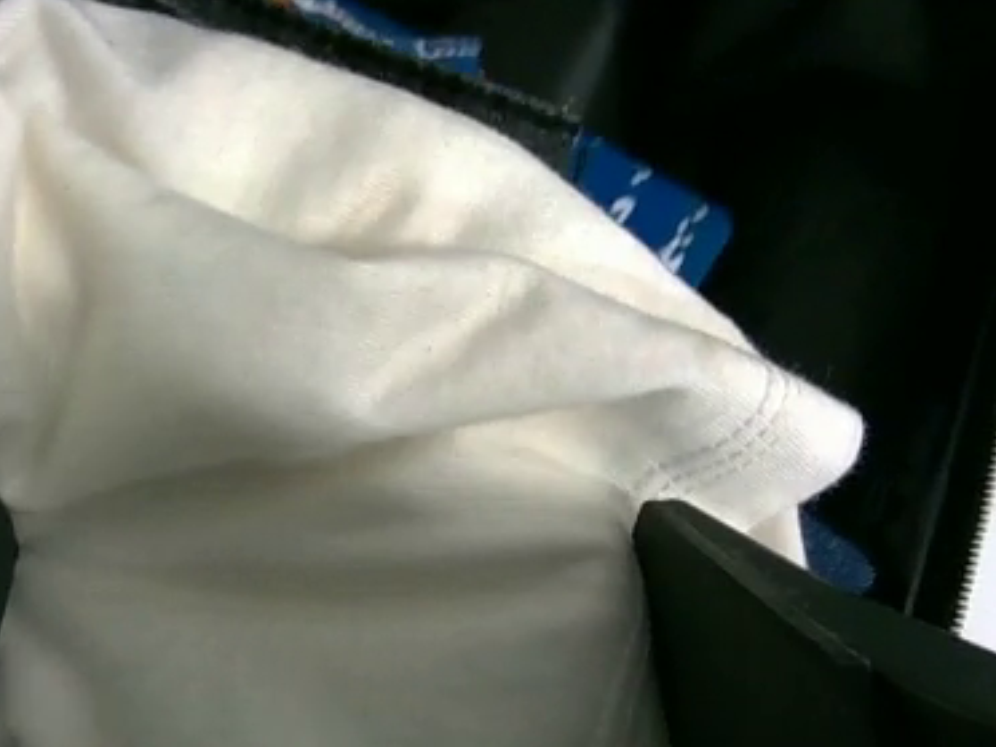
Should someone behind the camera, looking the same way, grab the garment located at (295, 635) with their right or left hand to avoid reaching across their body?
left
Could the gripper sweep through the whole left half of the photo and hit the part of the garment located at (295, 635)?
yes
